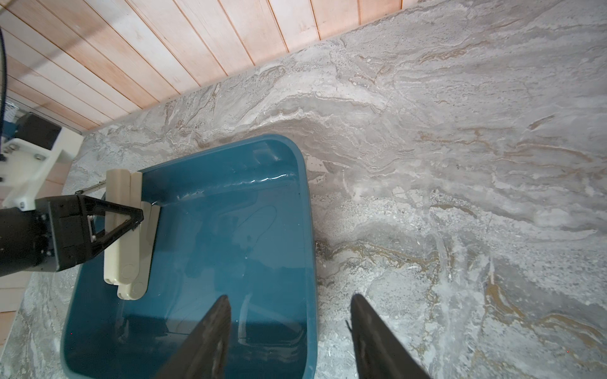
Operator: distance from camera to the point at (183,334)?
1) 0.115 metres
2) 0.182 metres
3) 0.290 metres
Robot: 3
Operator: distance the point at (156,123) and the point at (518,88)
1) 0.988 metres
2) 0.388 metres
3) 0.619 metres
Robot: 3
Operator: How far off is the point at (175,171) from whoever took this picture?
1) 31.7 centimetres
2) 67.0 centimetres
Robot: 1
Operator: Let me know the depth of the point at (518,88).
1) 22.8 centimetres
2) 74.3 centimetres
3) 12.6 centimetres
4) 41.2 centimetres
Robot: 1
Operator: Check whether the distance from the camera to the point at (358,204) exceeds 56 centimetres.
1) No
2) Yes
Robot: 1
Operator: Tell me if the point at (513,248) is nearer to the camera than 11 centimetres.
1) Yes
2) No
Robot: 2
